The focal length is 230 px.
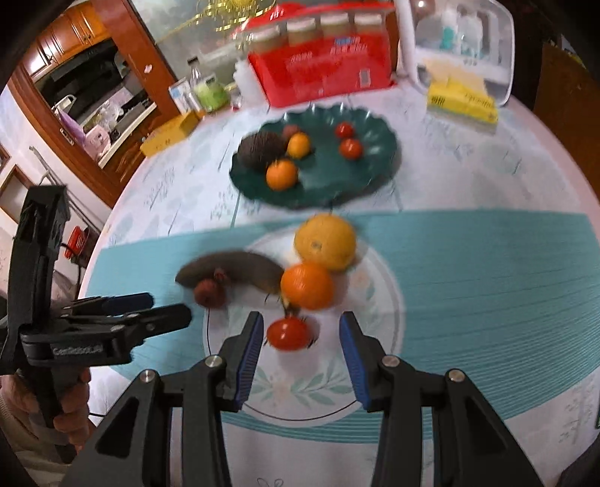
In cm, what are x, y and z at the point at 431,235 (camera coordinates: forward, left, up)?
(21.0, -13.5, 2.4)

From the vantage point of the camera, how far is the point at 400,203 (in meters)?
0.237

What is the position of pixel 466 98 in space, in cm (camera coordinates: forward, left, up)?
(23.5, -27.6, 26.6)

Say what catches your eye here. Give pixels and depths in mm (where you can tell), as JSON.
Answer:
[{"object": "green plate", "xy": [360, 169], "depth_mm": 266}, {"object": "avocado", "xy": [261, 150], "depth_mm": 276}, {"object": "yellow tissue pack", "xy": [463, 99], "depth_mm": 238}, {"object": "white organiser", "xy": [458, 41]}, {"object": "tomato", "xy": [288, 332], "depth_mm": 177}, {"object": "white plate", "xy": [374, 305], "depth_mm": 195}]

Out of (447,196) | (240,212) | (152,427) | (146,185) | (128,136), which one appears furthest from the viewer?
(128,136)

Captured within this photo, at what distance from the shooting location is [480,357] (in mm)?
142

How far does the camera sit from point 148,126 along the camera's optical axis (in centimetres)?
120.4

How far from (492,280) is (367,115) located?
29.2 centimetres

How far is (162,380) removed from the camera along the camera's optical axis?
0.221ft

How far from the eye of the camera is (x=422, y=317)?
177mm

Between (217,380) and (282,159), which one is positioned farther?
(282,159)

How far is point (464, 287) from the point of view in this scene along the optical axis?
17.6 cm

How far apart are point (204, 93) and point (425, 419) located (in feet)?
2.452

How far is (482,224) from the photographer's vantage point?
196 millimetres

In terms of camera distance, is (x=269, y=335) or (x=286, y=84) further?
(x=286, y=84)

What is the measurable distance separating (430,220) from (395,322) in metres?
0.118

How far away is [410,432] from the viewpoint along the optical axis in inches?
1.73

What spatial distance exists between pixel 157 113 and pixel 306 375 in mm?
1997
